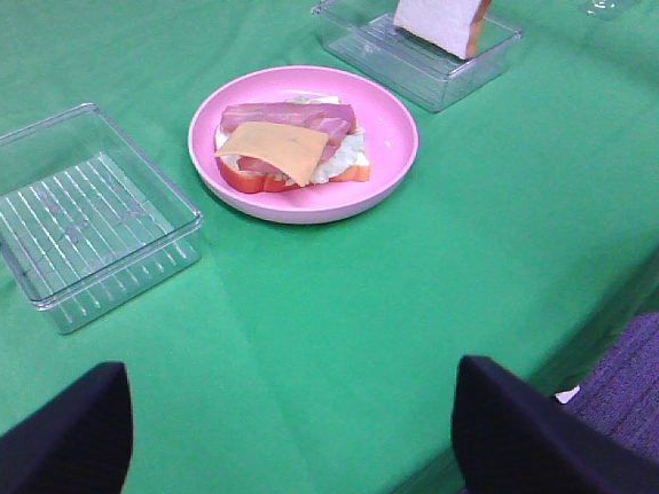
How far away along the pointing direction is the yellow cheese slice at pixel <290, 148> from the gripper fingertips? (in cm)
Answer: 37.9
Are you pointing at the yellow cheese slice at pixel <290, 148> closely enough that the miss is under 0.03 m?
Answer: yes
